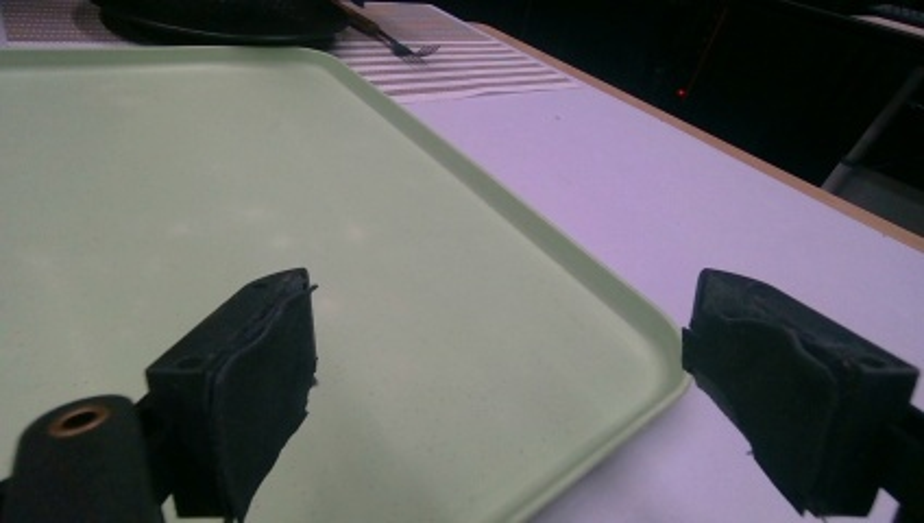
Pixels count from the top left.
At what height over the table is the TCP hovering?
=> About 63 millimetres.
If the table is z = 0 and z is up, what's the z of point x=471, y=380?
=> About 0 millimetres.
